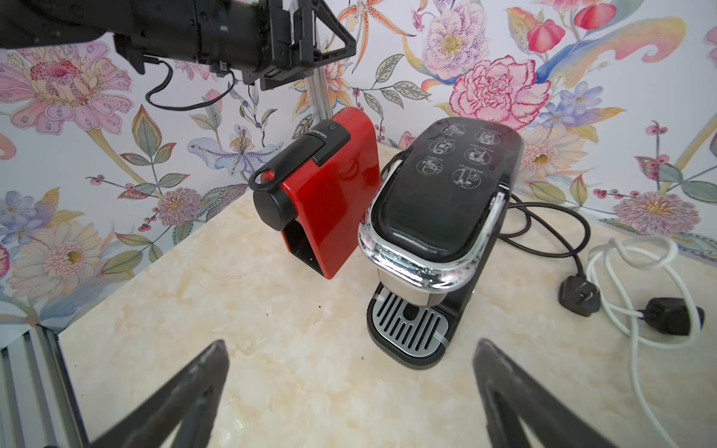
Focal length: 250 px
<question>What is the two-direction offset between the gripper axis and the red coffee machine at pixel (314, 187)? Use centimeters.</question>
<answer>4.8 cm to the left; 2.7 cm down.</answer>
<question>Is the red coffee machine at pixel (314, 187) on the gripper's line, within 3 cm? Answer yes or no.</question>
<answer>No.</answer>
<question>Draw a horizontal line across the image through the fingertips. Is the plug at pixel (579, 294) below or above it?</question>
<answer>Above.</answer>
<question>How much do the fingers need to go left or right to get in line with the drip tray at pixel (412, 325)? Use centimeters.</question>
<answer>8.5 cm to the right.</answer>
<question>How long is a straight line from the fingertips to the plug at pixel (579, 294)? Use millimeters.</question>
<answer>418 mm.</answer>
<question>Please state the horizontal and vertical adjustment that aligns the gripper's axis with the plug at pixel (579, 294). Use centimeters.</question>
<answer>32.2 cm to the right; 16.5 cm down.</answer>
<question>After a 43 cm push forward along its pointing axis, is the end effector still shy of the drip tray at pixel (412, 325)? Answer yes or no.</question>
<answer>No.</answer>
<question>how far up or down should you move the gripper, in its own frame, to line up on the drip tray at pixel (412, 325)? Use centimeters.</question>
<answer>19.9 cm down.</answer>
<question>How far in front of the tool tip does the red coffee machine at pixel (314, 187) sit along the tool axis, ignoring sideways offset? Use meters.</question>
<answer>0.241 m.</answer>
